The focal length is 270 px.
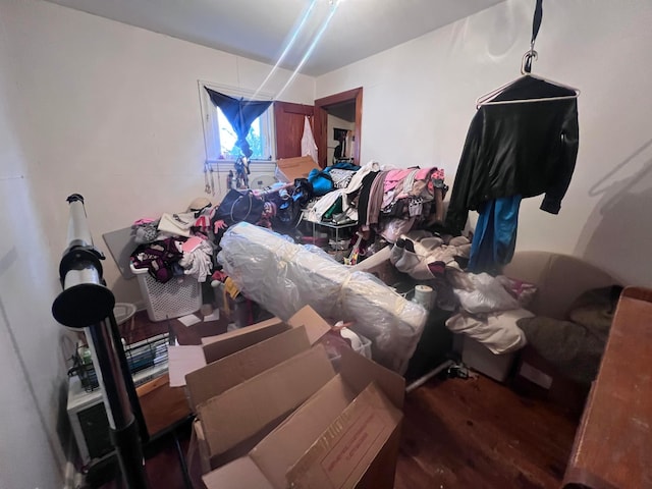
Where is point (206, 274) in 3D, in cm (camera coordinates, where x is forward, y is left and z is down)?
(238, 107, 27)

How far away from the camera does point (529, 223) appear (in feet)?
6.39

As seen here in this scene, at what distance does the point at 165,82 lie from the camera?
8.37ft

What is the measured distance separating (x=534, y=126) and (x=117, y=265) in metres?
3.38

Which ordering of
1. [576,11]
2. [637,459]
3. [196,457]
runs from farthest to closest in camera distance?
[576,11]
[196,457]
[637,459]

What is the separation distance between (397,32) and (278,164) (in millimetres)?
1844

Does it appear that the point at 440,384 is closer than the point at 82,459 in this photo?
No

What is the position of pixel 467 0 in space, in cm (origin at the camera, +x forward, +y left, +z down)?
(192, -102, -176)

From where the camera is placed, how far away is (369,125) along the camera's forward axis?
3.01m

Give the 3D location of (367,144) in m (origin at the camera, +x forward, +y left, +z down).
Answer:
(3.08, -0.48, -1.16)

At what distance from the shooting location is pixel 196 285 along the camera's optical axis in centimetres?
245

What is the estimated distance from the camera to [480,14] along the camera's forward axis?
2041 mm

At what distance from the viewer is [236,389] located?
0.86 m

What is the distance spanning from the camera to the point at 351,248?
254 cm

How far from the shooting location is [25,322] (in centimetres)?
102

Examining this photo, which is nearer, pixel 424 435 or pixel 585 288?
pixel 424 435

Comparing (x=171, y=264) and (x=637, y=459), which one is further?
(x=171, y=264)

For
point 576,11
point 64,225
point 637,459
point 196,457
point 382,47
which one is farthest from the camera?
point 382,47

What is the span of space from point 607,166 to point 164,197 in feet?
11.6

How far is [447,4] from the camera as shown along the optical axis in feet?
6.45

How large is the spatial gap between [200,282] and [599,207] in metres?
3.04

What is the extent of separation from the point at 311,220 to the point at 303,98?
6.51ft

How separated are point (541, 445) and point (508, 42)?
2.55 m
